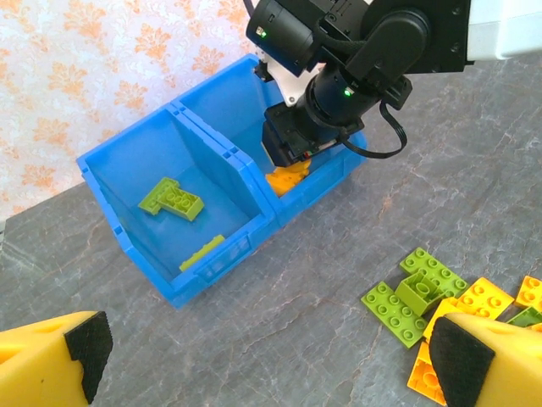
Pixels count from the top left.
Which image direction, left or right, takes a centred tool away from the orange brick at <529, 296>? Answer: Left
To look directly at the lime green brick at <149, 203>, should a person sharing the camera's viewpoint turn left or right? Answer: Left
To keep the orange brick at <529, 296> from colliding with the lime green brick at <149, 203>, which sideways direction in the image should it not be moved, left or right? Answer: Left
If you read the image row by row starting at the bottom edge, which of the orange brick at <529, 296> or the lime green brick at <149, 203> comes up first? Answer: The orange brick
Assuming the orange brick at <529, 296> and the lime green brick at <149, 203> were identical in real size, which would cover more pixels, the orange brick at <529, 296> or the lime green brick at <149, 203>? Answer: The orange brick
